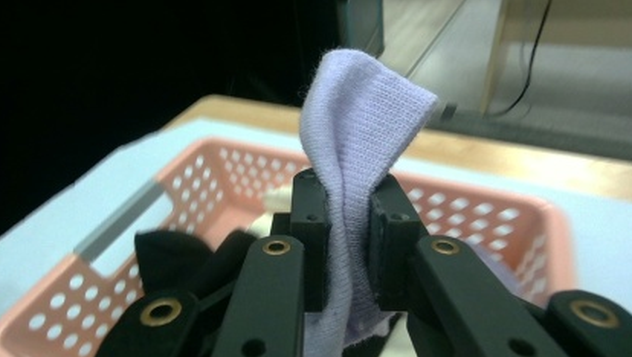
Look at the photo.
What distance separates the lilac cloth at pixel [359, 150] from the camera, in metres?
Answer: 0.094 metres
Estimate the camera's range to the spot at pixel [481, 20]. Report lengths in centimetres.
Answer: 217.9 centimetres
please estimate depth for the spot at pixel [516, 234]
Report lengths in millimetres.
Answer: 218 millimetres
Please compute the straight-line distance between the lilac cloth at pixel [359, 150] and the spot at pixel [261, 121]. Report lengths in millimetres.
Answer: 419 millimetres
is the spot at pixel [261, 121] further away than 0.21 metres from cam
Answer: yes
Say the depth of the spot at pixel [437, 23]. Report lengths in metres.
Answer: 2.275 metres
